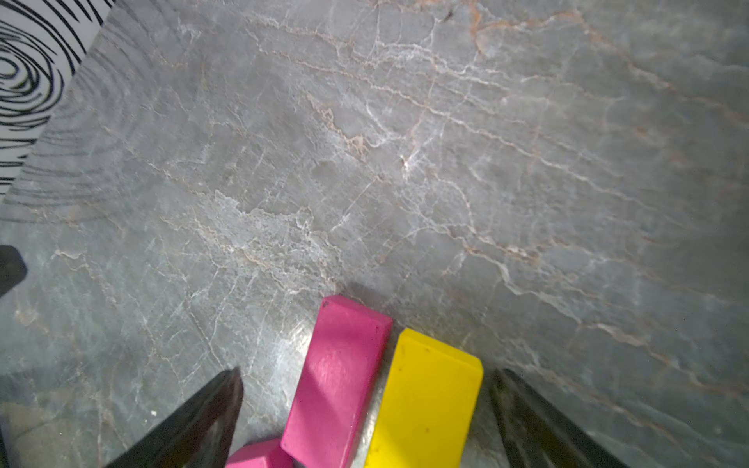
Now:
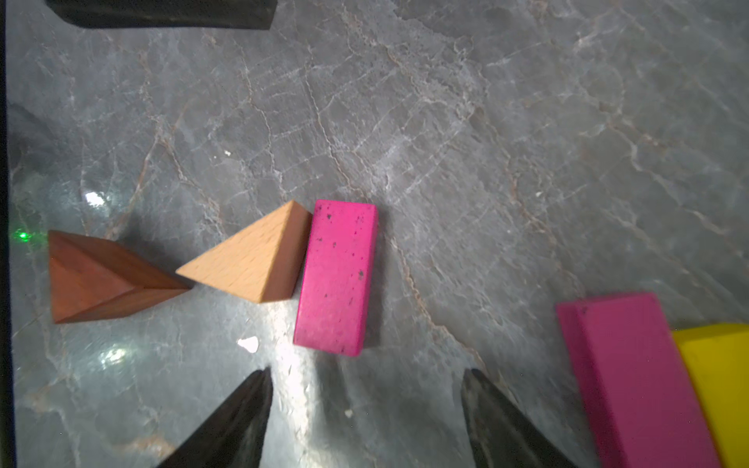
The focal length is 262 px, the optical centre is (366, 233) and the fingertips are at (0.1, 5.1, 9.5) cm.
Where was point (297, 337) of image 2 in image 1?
out of view
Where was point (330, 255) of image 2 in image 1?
out of view
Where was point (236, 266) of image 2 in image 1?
out of view
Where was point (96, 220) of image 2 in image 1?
out of view
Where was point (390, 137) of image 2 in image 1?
[274, 346]
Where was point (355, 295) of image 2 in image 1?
out of view
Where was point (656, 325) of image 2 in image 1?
out of view
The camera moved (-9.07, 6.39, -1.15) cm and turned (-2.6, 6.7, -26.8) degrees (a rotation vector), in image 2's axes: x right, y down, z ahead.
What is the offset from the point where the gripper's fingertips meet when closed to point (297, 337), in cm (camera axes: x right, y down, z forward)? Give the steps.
Match in image 1: out of view, so can't triangulate
Depth: about 11.1 cm
Right of the camera: about -3.0 cm
Down from the camera: about 4.1 cm
From the fingertips = (right, down, depth) - fingertips = (-3.0, 4.1, 11.1) - (0.1, 5.1, 9.5) = (-3.1, -1.0, 1.6) cm
Between the fingers? no
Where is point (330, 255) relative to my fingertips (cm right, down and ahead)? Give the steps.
Match in image 1: out of view, so can't triangulate
Depth: about 11.6 cm
Right of the camera = (x - centre x) * depth / focal length = (330 - 366) * 11.6 / 262 = -1.6 cm
Down from the camera = (y - centre y) * depth / focal length = (255 - 233) * 11.6 / 262 = 1.0 cm
From the fingertips = (right, down, depth) - fingertips = (-1.6, 1.0, 11.6) - (0.1, 5.1, 9.5) = (-1.7, -4.1, 2.1) cm
Between the fingers? no
